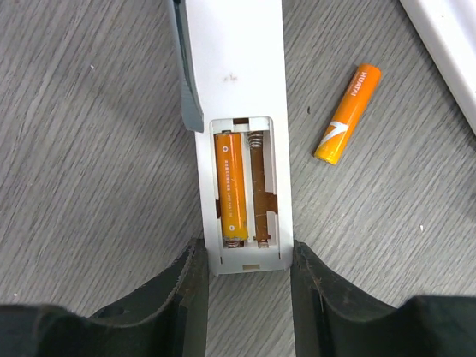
How far must the jaws travel forward to reach the level of the loose orange battery seen at 348,116? Tell me briefly.
3.5 centimeters or so.
What lateral offset separates the loose orange battery seen at 348,116 from the gripper's fingertips? Answer in a sentence.
It comes to 4.0 centimeters to the right.
